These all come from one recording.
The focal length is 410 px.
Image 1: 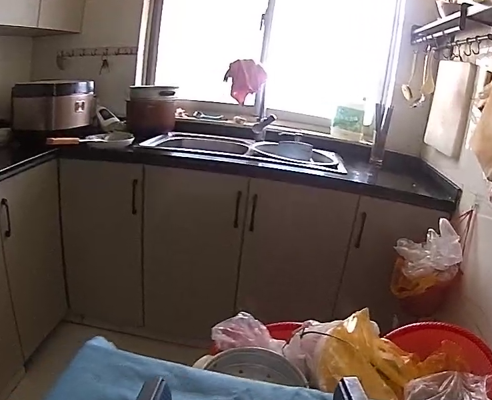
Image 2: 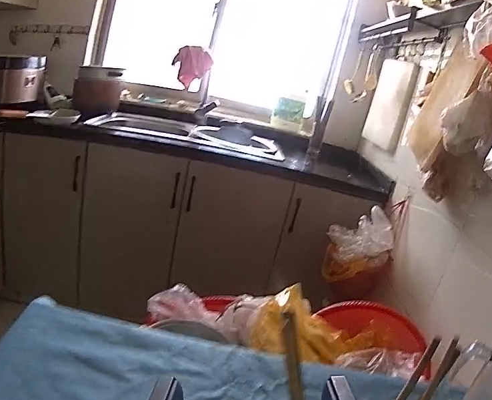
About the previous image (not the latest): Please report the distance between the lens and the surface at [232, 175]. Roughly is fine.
1.4 m
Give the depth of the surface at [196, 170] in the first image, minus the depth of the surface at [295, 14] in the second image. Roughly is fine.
-0.5 m
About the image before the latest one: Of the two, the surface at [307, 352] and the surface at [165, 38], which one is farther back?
the surface at [165, 38]
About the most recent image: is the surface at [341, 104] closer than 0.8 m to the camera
no
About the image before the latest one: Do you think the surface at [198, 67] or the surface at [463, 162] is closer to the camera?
the surface at [463, 162]
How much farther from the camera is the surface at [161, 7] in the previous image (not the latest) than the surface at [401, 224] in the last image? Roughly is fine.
0.6 m
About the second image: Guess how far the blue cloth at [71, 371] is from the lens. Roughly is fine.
0.4 m
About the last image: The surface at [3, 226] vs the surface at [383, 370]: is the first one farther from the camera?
yes
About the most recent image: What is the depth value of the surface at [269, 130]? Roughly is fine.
1.9 m
